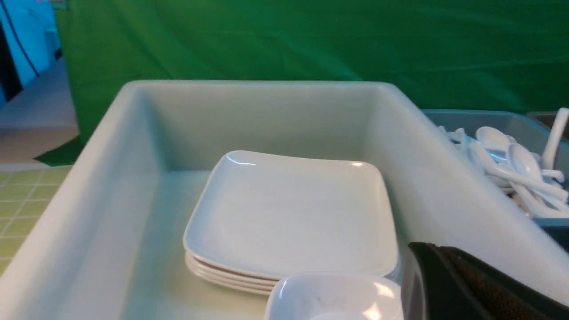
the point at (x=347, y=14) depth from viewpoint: 57.6cm
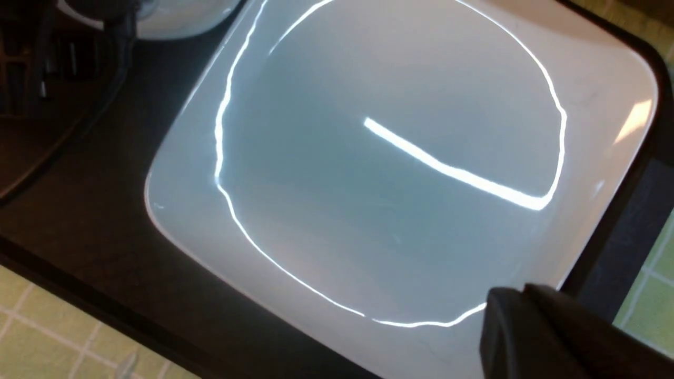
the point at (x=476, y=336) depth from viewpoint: 28.1cm
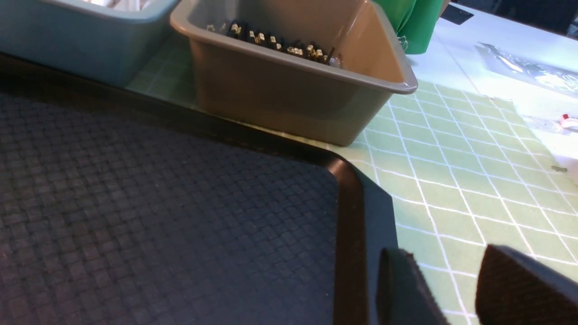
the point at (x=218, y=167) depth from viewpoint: 34.3cm
